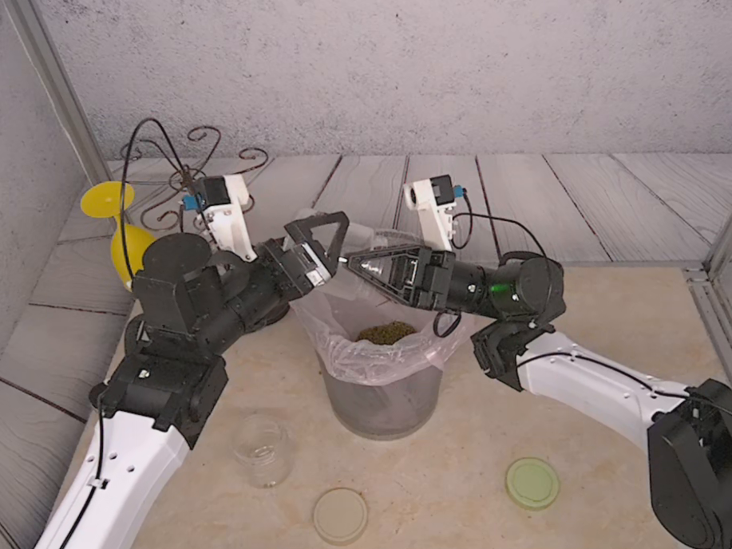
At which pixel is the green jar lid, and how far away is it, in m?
(530, 481), 0.926 m
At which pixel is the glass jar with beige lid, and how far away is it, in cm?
(265, 458), 86.7 cm
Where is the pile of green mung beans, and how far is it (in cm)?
(395, 330), 102.8 cm
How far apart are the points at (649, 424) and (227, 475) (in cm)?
66.2
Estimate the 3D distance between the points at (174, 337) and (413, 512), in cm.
52.6
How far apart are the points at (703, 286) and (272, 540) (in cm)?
96.0
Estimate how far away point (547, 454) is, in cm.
96.2
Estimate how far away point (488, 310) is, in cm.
67.8
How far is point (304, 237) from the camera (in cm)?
57.5
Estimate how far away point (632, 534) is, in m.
0.883
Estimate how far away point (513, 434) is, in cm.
98.9
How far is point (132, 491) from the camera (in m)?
0.450
